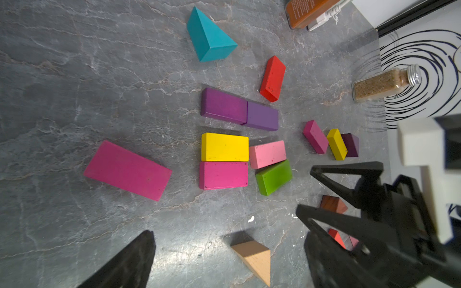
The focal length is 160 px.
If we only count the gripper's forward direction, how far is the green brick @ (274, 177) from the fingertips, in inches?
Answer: I'd say 4.9 inches.
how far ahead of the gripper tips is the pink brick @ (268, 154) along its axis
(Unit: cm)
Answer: Something like 13.5 centimetres.
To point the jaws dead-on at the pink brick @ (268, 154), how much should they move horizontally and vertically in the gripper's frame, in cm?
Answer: The sideways and vertical offset from the gripper's axis to the pink brick @ (268, 154) is 5.6 centimetres to the right and 2.5 centimetres down.
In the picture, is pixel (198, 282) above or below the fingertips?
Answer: Pixel (198, 282) appears below the fingertips in the picture.
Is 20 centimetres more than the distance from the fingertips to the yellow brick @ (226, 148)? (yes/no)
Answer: yes
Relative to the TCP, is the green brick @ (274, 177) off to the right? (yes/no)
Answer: yes
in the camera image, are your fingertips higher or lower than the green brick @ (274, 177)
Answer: The fingertips are lower in the camera image.
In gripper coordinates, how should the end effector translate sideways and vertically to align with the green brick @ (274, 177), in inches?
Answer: It's 2.6 inches to the right and 2.1 inches down in the gripper's frame.
